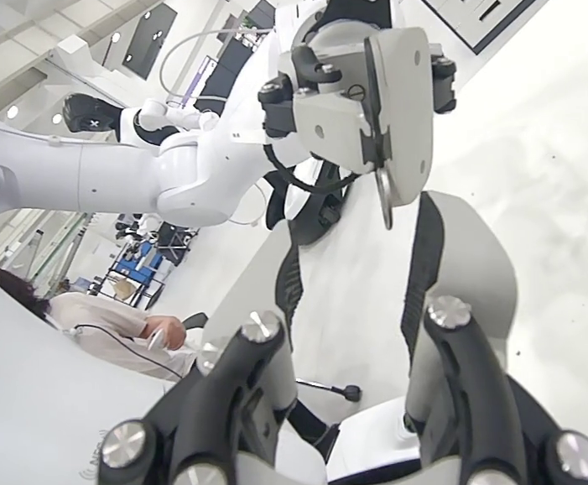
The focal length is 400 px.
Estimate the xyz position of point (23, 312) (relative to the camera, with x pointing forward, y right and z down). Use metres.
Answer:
(0.394, -0.249, 0.066)

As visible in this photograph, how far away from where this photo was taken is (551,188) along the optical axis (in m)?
0.304

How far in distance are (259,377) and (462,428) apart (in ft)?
0.128

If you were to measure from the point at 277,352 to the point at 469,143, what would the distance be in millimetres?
439

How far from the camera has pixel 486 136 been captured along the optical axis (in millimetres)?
420

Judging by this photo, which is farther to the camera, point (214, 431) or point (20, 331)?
point (20, 331)

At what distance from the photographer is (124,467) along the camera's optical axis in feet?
0.228

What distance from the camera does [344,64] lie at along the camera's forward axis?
165 millimetres

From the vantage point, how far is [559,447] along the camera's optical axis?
0.064 m

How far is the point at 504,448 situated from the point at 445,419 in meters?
0.015

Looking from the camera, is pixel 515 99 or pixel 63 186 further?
pixel 63 186

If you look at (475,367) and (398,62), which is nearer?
(475,367)

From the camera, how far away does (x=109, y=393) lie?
0.391 metres

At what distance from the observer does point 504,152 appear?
378mm

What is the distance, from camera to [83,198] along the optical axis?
18.77 inches

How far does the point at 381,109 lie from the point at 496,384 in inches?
3.49

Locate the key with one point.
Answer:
(385, 193)

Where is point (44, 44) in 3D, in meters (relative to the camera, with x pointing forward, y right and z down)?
(4.389, -2.667, -2.130)
